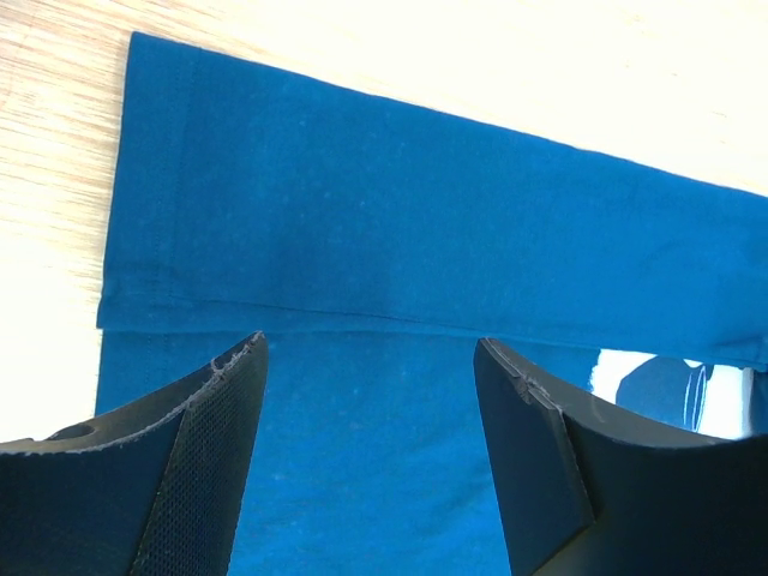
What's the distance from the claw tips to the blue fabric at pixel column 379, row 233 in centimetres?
9.8 cm.

